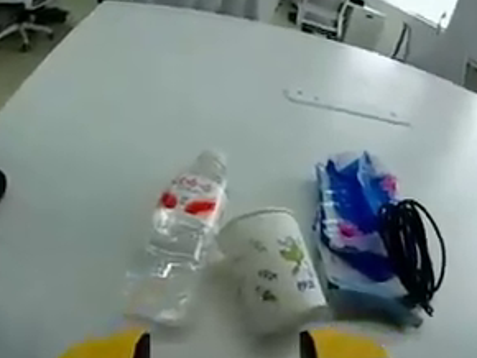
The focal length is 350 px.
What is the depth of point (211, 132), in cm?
44.9
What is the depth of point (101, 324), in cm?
22.2
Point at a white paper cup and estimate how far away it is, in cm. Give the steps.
Location: (265, 247)
Edge pixels: (237, 282), (310, 256)
Size in pixels = sqrt((310 - 237)**2 + (282 - 256)**2) = 77 px
Physical size ~ 5.5 cm
Depth = focal length * physical size / size in pixels = 350 * 5.5 / 77 = 25.0 cm
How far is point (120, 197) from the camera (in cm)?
32.3
